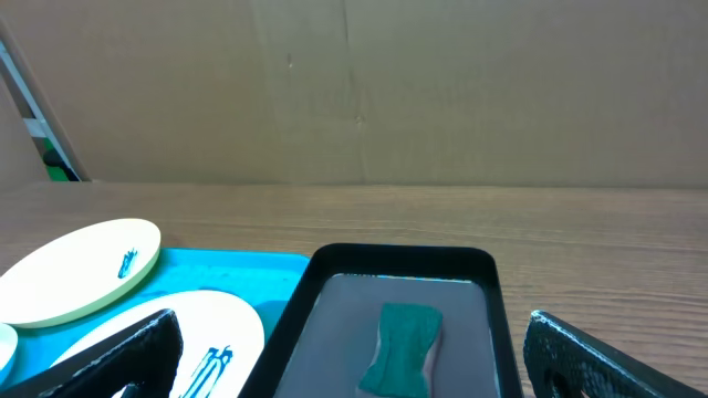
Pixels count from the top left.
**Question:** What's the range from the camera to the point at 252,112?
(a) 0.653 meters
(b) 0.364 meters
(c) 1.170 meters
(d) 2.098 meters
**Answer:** a

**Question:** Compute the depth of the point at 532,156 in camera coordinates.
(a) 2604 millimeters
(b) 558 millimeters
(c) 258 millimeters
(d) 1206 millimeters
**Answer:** b

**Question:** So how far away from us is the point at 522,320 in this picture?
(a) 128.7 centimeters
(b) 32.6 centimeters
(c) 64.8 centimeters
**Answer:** b

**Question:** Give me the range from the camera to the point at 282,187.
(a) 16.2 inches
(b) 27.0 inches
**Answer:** b

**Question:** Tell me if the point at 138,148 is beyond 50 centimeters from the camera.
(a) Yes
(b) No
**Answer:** a

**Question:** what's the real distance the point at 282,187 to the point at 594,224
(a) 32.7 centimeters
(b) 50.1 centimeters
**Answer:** b

